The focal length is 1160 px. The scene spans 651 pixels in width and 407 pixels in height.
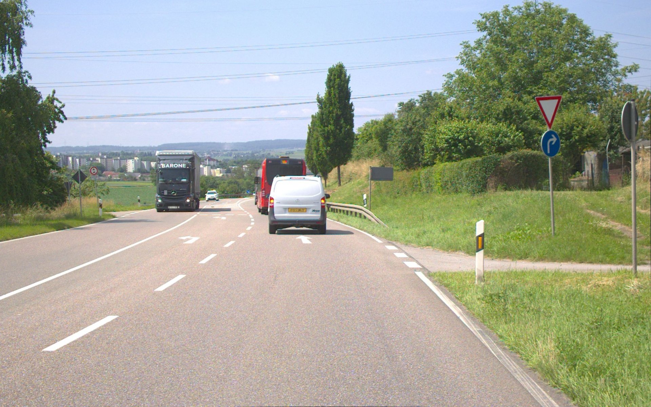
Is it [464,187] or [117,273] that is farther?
[464,187]

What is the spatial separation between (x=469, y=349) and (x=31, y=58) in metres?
46.0

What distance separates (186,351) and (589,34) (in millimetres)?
67127

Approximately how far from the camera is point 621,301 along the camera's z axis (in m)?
15.1

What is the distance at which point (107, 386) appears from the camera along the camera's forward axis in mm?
8972

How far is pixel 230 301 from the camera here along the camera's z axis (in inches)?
618

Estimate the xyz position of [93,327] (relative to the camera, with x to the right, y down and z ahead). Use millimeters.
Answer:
(-2495, 1383, 12601)

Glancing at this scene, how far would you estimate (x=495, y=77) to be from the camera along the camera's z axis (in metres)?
75.0

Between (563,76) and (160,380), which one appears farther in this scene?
(563,76)

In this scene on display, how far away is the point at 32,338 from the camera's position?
38.4 ft

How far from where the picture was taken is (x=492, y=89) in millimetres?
73695

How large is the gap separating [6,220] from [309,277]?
2367cm

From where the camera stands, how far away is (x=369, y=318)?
538 inches

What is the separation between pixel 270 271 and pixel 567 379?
12.6 meters

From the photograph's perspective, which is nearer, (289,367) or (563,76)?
(289,367)

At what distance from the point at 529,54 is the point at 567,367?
66.8 m

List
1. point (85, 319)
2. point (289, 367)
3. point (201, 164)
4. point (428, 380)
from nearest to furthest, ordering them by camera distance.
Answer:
point (428, 380) < point (289, 367) < point (85, 319) < point (201, 164)

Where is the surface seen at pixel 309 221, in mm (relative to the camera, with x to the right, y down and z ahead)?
(-439, 707, 36491)

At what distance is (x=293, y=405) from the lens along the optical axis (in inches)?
320

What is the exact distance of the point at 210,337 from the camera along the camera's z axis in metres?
11.8

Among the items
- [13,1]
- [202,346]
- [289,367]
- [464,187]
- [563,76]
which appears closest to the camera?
[289,367]

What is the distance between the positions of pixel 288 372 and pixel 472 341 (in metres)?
2.76

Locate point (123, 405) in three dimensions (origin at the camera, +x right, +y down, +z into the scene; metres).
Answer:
(-1.39, 1.43, 8.10)
